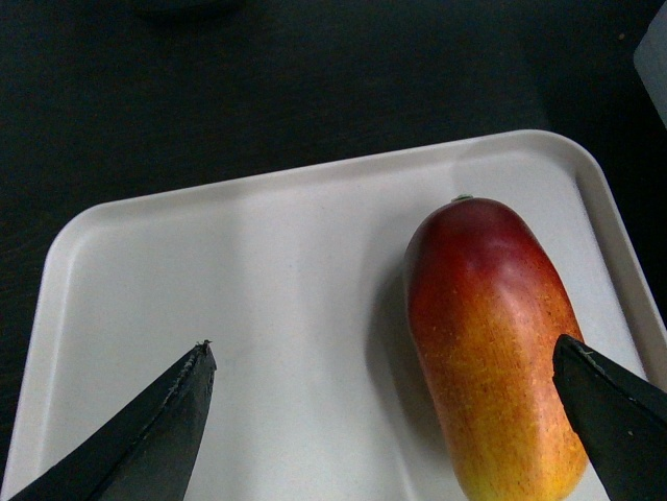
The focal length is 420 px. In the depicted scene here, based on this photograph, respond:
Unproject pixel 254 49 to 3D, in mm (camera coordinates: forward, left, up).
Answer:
(284, 60, 143)

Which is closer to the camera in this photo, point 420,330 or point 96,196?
point 420,330

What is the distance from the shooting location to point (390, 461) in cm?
17.8

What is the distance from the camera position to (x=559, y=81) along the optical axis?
235 mm

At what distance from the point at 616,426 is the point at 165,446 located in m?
0.086

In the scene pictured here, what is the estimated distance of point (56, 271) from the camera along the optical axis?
0.235m

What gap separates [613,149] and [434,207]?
0.319 feet

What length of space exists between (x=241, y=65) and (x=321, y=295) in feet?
0.571

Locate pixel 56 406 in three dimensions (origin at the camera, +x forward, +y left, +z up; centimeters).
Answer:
(21.3, 14.7, -7.6)

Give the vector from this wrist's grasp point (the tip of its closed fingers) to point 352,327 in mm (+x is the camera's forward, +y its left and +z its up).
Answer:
(102, 4, -10)

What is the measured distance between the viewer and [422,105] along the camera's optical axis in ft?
0.800

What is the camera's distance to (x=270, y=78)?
0.271 m

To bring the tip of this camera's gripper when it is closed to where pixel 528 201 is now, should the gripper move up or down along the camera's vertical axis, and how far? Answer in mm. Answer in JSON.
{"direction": "up", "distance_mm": 51}

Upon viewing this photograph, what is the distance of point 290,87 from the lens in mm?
266

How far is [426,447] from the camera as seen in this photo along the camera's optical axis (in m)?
0.178

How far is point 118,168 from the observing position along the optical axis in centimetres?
26.3

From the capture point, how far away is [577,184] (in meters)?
0.206

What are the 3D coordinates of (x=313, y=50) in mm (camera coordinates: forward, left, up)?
(274, 20, 137)

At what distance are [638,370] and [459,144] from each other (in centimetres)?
13.1

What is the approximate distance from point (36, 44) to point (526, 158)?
0.364m

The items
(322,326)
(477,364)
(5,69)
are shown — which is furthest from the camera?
(5,69)

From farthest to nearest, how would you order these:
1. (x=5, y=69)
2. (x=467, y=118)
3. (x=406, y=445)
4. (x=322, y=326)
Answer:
(x=5, y=69), (x=467, y=118), (x=322, y=326), (x=406, y=445)

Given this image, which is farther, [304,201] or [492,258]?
[304,201]

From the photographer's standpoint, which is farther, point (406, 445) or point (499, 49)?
point (499, 49)

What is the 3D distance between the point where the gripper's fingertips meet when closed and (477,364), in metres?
0.052

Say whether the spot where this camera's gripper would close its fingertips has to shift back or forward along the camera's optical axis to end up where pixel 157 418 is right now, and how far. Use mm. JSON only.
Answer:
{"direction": "back", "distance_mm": 25}

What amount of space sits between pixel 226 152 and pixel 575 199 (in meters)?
0.195
